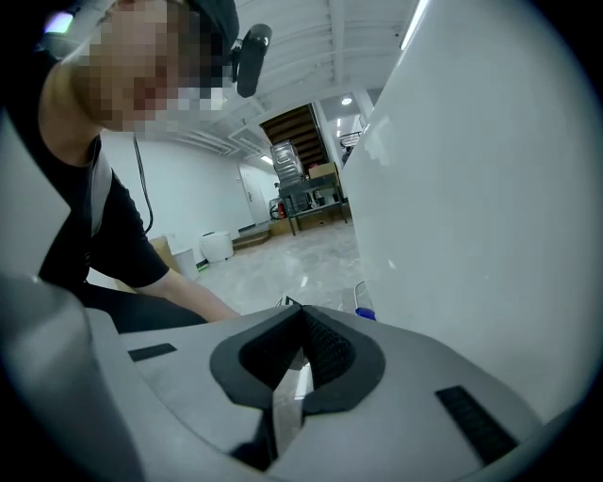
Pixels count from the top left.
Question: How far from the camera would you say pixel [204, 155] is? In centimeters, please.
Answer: 282

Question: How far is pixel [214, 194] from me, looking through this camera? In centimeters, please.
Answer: 305

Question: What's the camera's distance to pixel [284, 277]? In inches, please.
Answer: 42

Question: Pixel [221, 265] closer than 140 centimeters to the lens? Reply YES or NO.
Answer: NO

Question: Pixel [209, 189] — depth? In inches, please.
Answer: 116

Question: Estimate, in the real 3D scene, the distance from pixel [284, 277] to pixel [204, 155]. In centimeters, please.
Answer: 367

